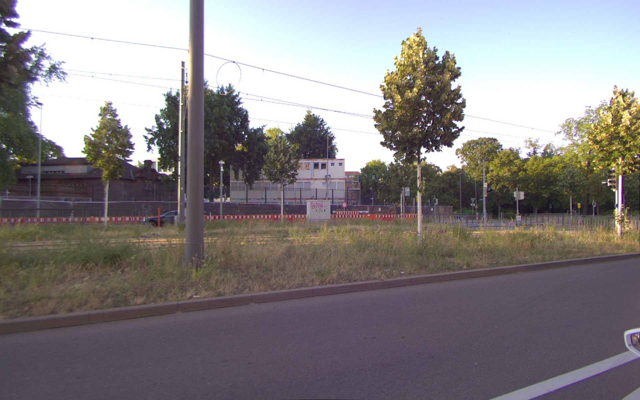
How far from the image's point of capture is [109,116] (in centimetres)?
1787

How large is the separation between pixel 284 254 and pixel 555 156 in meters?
77.9

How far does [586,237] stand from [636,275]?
593 centimetres

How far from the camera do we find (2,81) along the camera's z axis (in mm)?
5682

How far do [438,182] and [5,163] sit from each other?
2311 inches

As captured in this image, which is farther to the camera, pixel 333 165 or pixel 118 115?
pixel 333 165

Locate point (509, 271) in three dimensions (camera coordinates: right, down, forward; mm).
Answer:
(4038, 1422, 7081)

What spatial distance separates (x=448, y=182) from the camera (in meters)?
57.4

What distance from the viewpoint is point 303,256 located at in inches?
309

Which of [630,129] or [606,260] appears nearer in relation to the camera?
[606,260]

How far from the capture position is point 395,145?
29.4 feet

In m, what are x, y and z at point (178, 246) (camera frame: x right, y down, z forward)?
(-3.55, 1.04, 8.10)

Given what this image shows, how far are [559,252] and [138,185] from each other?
200 feet

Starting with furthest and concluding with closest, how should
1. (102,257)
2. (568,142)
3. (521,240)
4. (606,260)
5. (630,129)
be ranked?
(568,142)
(630,129)
(521,240)
(606,260)
(102,257)

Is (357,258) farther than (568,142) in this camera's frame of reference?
No

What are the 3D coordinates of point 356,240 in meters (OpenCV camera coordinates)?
(1.10, 1.18, 10.56)

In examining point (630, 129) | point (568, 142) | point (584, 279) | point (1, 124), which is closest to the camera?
point (584, 279)

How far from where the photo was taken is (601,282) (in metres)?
6.11

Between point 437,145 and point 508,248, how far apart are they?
336cm

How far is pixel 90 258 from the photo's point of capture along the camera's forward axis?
21.6 ft

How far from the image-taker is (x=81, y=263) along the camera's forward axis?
6755 mm

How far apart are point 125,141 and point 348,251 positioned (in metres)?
15.4

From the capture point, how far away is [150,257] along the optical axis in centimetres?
689
